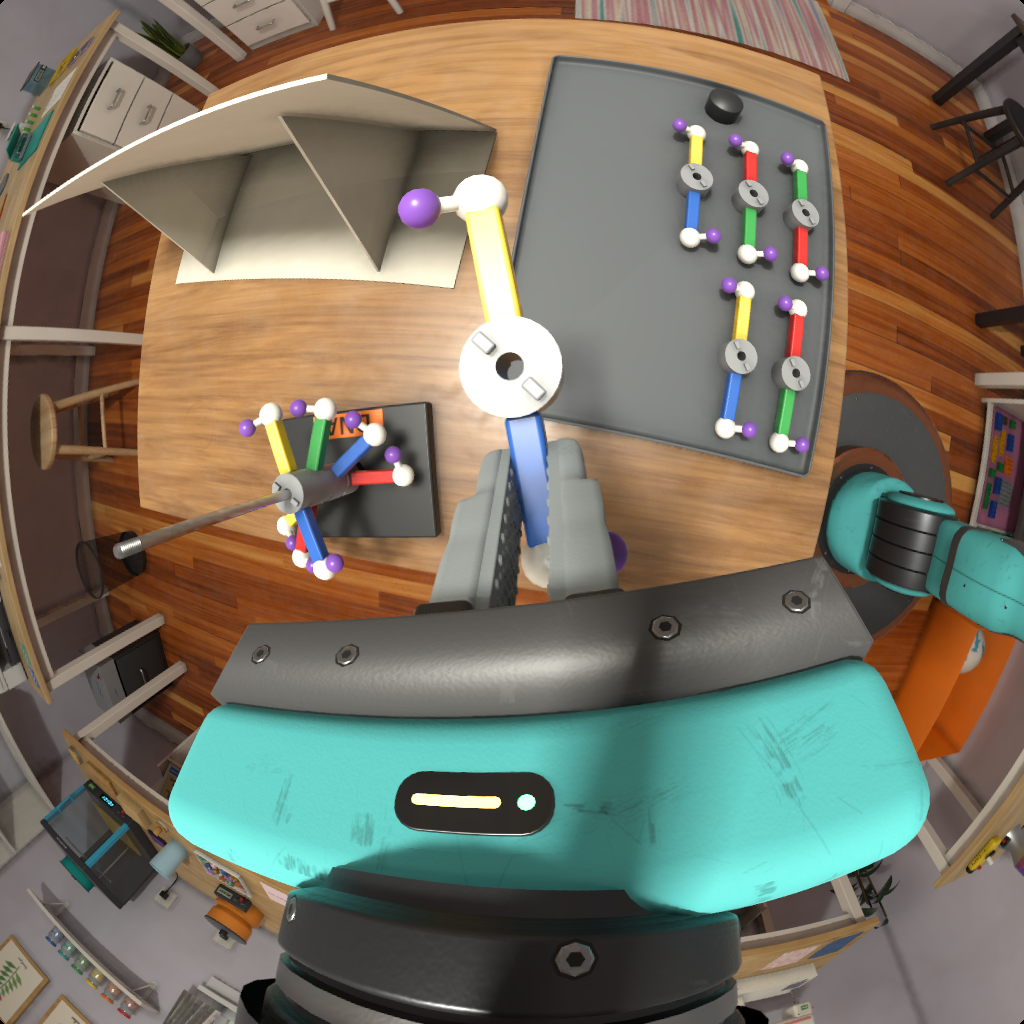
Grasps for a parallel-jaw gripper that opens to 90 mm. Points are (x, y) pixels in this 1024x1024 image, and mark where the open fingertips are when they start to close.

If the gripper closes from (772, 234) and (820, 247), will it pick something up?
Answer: Yes

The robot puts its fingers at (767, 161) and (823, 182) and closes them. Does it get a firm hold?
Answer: No

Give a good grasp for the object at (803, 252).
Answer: [[775, 215], [819, 226]]

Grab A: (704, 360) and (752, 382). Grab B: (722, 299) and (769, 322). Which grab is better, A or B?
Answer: A

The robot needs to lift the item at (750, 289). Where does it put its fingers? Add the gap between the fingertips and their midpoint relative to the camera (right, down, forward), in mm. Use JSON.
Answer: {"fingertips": [[706, 356], [758, 363]], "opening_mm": 54, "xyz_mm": [203, -140, 347]}

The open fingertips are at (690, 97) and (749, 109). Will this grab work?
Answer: Yes

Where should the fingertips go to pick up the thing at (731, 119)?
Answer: [[697, 98], [746, 122]]

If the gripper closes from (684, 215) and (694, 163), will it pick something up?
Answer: No

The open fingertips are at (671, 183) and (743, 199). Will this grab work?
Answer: No

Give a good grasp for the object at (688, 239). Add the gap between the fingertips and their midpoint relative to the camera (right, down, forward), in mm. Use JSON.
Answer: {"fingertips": [[666, 183], [717, 191]], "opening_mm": 53, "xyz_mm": [174, -313, 312]}

